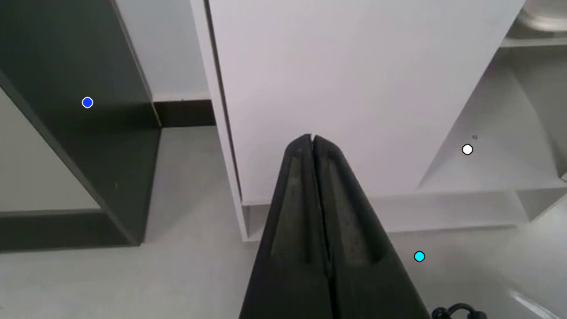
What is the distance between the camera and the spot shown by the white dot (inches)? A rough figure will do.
22

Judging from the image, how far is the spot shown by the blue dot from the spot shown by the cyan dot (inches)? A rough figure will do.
21

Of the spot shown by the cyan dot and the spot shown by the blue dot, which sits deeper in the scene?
spot shown by the cyan dot

